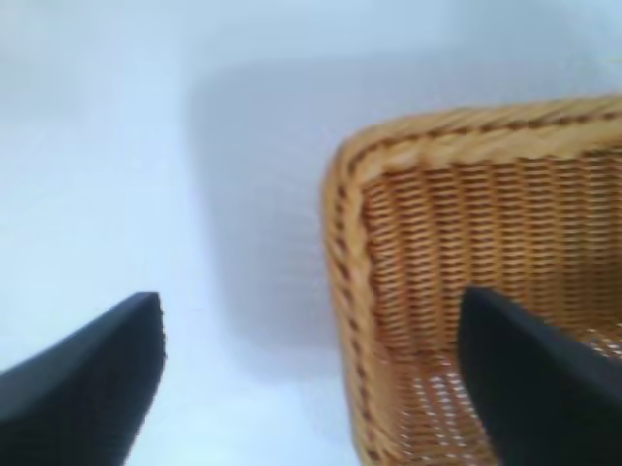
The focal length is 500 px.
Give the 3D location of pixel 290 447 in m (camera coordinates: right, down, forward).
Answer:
(-0.018, 0.147, 0.327)

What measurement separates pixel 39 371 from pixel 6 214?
0.24m

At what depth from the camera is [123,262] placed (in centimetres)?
29.3

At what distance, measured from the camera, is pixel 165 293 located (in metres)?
0.30

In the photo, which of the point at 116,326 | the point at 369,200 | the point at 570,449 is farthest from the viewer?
the point at 369,200

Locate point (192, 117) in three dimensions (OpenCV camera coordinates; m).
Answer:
(-0.070, -0.058, 0.284)

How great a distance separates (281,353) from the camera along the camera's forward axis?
0.32m

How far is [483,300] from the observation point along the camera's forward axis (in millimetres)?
110

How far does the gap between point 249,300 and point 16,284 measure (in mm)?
131

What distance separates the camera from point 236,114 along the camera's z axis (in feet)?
0.94

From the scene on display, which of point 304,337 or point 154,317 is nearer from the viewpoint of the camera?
point 154,317

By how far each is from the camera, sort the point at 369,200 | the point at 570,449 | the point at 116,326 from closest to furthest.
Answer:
the point at 570,449 < the point at 116,326 < the point at 369,200

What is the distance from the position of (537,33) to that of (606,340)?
19.6 cm

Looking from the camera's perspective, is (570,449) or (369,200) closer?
(570,449)

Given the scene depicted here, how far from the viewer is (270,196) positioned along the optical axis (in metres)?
0.30

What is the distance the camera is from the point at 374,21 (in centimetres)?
28.6

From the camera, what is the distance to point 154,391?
11.8 centimetres

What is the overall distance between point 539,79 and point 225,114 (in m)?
0.18

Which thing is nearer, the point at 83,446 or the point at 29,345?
the point at 83,446

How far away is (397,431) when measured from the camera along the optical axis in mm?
282

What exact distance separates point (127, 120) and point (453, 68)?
187mm

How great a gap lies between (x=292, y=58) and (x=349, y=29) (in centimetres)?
3.7

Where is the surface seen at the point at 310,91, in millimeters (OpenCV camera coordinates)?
(-4, -74, 292)
